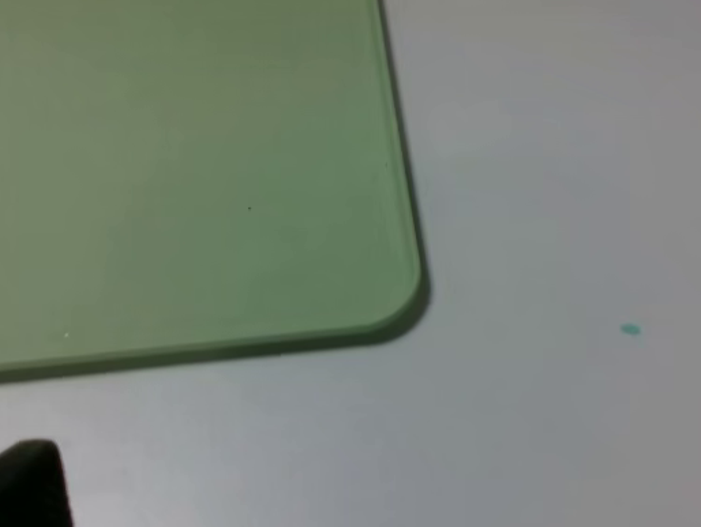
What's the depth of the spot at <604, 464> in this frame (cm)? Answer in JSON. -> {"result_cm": 35.7}
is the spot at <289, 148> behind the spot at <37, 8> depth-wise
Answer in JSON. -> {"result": false}
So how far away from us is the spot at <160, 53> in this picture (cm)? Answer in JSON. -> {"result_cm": 51.7}
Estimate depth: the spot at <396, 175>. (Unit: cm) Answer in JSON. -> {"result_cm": 45.3}
